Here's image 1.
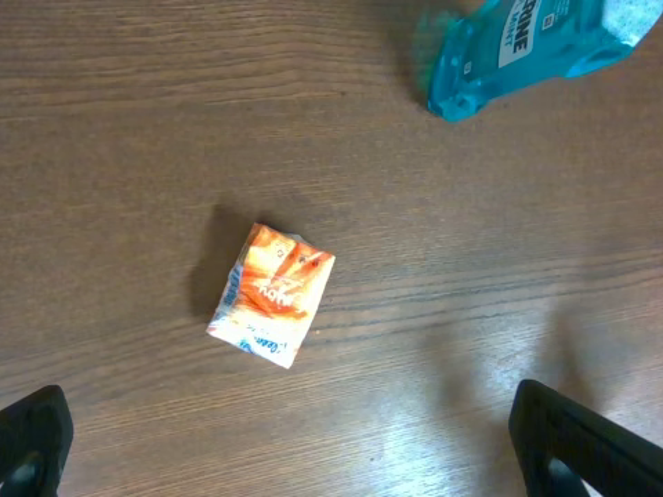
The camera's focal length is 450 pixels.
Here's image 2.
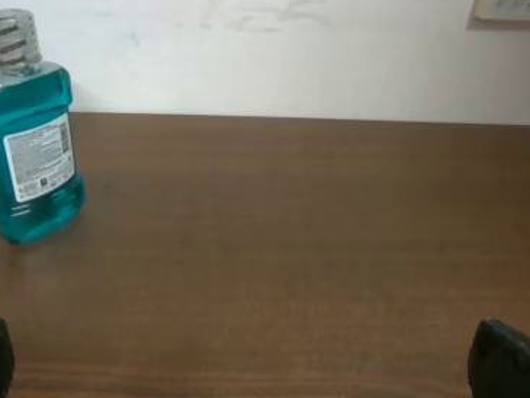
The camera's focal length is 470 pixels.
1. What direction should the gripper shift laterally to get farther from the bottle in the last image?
Right
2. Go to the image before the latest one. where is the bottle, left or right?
Right
